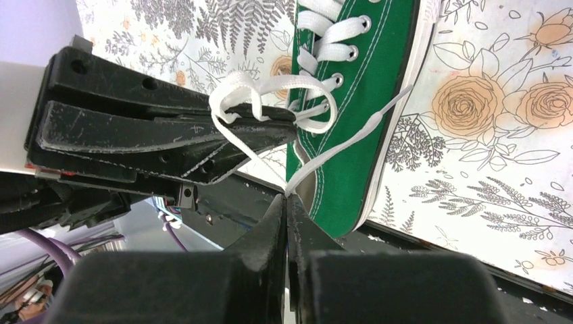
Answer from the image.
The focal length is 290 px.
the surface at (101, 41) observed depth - 47.9 cm
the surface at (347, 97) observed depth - 19.0 cm
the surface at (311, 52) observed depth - 18.2 cm
